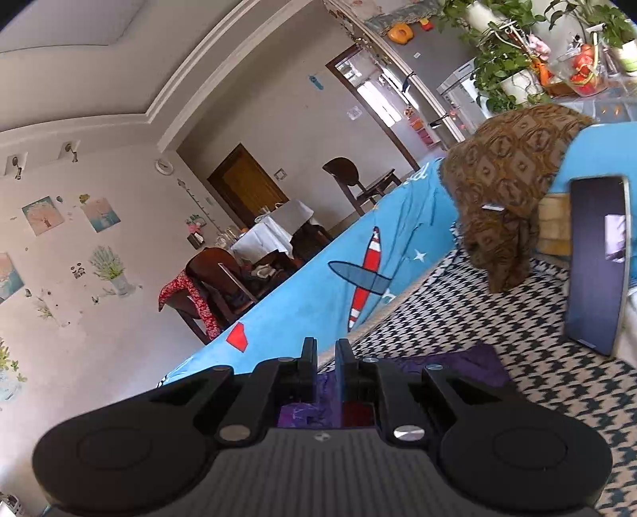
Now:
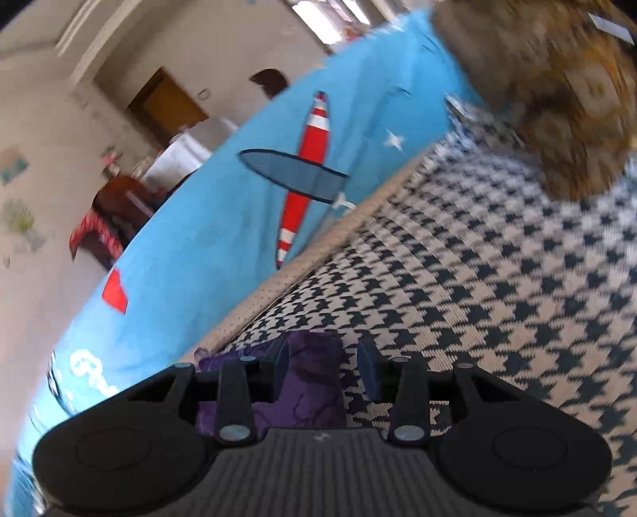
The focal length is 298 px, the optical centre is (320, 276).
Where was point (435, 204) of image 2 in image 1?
[435, 296]
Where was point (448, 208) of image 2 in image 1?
[440, 298]
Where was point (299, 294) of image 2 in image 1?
[360, 346]
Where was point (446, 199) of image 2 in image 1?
[441, 293]
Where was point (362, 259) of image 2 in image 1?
[394, 327]
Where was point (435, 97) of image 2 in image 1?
[445, 226]
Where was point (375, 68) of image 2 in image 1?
[408, 209]
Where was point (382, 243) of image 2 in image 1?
[405, 318]
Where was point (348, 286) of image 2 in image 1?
[385, 341]
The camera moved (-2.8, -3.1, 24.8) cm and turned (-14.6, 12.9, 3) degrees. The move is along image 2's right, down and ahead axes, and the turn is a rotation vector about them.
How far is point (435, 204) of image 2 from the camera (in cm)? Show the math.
In image 1: (435, 296)
Lens distortion: too large to triangulate
Depth: about 27.1 cm
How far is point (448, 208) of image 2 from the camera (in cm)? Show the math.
In image 1: (440, 298)
Lens distortion: too large to triangulate
Depth: about 25.3 cm
